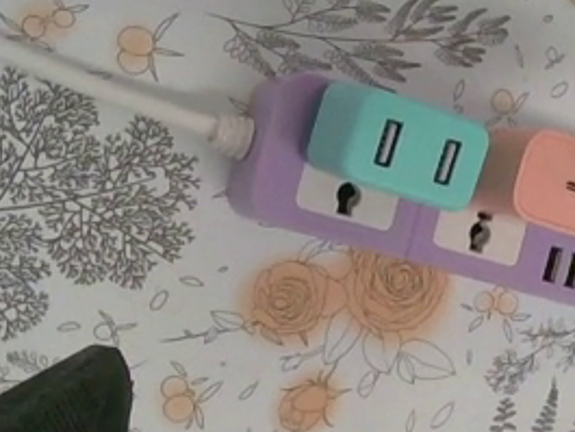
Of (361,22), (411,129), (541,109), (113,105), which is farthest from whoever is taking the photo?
(541,109)

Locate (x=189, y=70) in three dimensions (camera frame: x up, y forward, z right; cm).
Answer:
(4.7, 28.4, -3.1)

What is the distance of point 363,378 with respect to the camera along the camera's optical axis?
309 mm

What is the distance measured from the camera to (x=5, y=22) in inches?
10.53

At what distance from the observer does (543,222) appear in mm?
243

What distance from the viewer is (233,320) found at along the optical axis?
0.964ft

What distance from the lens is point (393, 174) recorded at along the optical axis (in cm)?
22.5

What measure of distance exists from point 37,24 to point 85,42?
0.015 m

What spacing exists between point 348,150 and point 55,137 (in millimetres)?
102

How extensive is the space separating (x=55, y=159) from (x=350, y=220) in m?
0.094

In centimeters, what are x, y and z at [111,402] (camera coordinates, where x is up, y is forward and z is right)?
(-3.1, 14.2, -2.9)

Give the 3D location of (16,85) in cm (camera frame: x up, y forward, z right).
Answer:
(3.9, 27.0, -8.2)

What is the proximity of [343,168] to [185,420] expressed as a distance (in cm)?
11.7

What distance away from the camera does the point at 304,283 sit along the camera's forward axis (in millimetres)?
300

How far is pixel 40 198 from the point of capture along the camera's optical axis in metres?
0.274

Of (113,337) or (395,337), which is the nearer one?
(113,337)

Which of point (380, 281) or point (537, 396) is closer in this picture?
point (380, 281)

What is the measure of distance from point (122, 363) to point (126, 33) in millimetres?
153

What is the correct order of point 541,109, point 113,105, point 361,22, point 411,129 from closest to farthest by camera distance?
1. point 411,129
2. point 113,105
3. point 361,22
4. point 541,109

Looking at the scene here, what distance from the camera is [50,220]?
275 mm

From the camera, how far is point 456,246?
0.927 feet

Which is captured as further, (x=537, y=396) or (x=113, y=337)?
(x=537, y=396)

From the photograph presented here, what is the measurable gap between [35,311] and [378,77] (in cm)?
14.0
